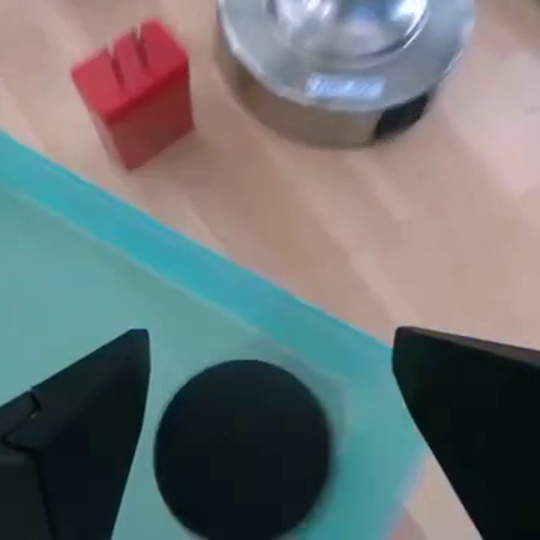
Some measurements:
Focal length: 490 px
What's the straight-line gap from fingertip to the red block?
5.6 inches.
